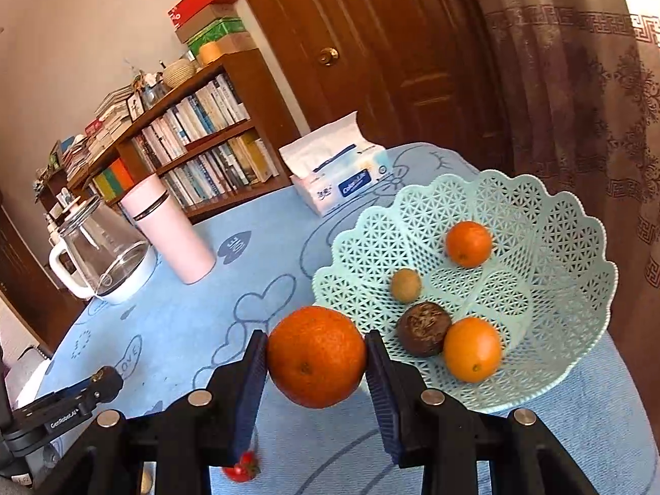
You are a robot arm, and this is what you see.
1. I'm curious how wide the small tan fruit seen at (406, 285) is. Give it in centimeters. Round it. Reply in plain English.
The small tan fruit seen at (406, 285) measures 3 cm across.
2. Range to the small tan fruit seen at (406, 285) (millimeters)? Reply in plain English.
The depth of the small tan fruit seen at (406, 285) is 239 mm.
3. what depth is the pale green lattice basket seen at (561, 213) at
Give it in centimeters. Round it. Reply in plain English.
The pale green lattice basket seen at (561, 213) sits 18 cm from the camera.
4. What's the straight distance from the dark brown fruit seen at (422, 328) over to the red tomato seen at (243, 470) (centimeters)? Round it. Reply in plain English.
The Euclidean distance from the dark brown fruit seen at (422, 328) to the red tomato seen at (243, 470) measures 16 cm.
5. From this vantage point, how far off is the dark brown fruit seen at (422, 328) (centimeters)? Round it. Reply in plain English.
The dark brown fruit seen at (422, 328) sits 20 cm from the camera.
